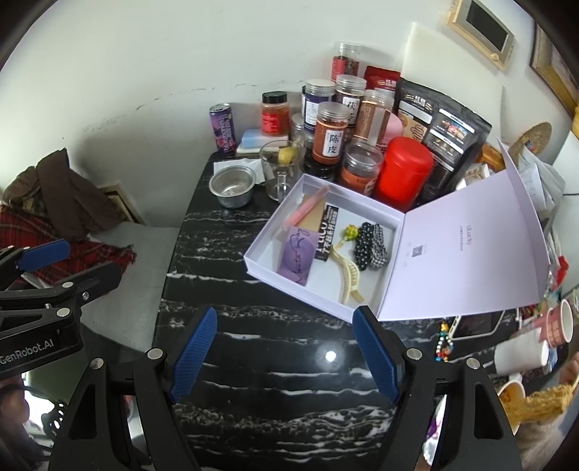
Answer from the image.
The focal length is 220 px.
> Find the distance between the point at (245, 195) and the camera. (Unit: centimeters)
43.0 cm or so.
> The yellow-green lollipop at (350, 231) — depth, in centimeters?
About 40.5 cm.
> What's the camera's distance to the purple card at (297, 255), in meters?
0.362 m from the camera.
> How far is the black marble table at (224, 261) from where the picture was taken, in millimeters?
I'd estimate 401 mm.
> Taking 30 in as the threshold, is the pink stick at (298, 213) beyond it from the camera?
no
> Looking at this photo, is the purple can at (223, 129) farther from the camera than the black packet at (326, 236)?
yes
